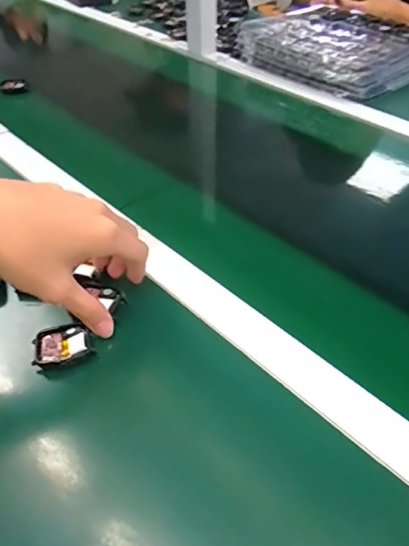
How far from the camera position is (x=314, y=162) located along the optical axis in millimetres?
1263

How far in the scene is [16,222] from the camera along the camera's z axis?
0.301m

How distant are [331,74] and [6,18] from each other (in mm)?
1988

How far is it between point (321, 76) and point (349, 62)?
54 millimetres

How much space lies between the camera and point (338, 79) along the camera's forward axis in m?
0.717

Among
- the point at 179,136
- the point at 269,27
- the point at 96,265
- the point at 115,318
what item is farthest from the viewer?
the point at 179,136

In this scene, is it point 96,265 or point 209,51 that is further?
point 209,51

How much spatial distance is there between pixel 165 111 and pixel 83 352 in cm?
133.6

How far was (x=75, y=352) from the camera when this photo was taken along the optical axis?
361mm

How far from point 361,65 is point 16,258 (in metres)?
0.623

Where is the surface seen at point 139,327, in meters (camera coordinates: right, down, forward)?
(-0.057, 0.048, 0.391)

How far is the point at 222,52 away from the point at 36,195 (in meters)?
0.682

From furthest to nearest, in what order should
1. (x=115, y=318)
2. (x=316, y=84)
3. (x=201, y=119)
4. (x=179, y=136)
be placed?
(x=179, y=136) → (x=201, y=119) → (x=316, y=84) → (x=115, y=318)

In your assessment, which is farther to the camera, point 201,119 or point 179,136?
point 179,136

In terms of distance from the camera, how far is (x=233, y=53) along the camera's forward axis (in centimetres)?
87.8

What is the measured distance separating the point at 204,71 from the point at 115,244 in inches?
26.86

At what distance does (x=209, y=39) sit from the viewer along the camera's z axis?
0.863m

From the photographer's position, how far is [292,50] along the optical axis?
764 millimetres

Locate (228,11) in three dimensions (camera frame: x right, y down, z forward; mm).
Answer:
(58, -619, 1078)

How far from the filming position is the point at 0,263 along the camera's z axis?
0.303m

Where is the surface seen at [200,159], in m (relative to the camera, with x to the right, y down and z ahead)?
(-0.008, -0.269, 1.074)

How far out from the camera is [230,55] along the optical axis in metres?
0.875

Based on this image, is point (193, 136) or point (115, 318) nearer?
point (115, 318)
